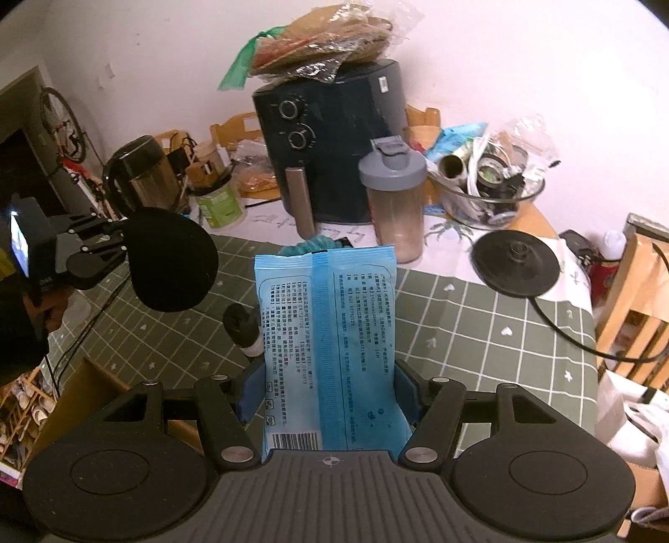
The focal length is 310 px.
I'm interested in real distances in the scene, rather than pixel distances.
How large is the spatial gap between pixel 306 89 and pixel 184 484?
463 mm

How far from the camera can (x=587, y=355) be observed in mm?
290

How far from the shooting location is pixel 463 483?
49mm

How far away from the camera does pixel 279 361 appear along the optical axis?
5.20 inches

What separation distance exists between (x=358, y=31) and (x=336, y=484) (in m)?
0.45

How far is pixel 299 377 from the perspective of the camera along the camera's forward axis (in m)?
0.13

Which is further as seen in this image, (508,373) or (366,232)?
(366,232)

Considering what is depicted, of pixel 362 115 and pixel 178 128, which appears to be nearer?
pixel 362 115

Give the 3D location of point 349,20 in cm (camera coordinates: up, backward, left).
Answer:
(35.1, -29.7, -2.4)

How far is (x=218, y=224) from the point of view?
64.5 centimetres

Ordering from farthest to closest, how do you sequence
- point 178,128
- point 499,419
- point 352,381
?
point 178,128 → point 352,381 → point 499,419

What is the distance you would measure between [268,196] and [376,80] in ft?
1.32

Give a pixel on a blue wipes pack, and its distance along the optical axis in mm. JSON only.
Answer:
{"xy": [330, 334], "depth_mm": 133}

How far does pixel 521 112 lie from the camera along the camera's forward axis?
507 mm

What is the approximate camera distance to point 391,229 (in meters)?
0.41

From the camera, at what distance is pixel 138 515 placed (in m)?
0.04

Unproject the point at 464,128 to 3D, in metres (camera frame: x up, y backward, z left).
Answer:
(0.253, -0.414, -0.210)

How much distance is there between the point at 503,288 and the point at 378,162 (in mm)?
237
